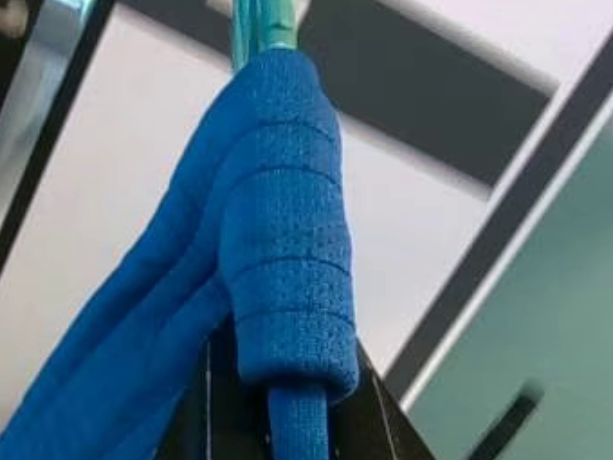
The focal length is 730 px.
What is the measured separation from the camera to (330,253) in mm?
84

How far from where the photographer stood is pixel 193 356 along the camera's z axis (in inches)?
4.19

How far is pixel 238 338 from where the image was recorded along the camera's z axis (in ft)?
0.260

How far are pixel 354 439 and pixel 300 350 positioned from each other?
0.035ft

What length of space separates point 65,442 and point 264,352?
0.060 meters

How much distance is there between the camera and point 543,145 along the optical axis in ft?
3.941

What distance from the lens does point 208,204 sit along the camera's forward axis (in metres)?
0.106

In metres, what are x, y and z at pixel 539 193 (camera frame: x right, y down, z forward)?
(0.370, -0.058, 1.222)

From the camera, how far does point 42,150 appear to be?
1.034m

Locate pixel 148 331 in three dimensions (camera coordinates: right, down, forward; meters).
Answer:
(-0.026, 0.017, 0.117)

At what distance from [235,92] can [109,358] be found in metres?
0.050

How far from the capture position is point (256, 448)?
2.81 inches

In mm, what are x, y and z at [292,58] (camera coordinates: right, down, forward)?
(-2, -25, 105)

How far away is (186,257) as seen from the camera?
117 mm

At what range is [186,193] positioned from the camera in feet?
0.394

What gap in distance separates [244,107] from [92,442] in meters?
0.058
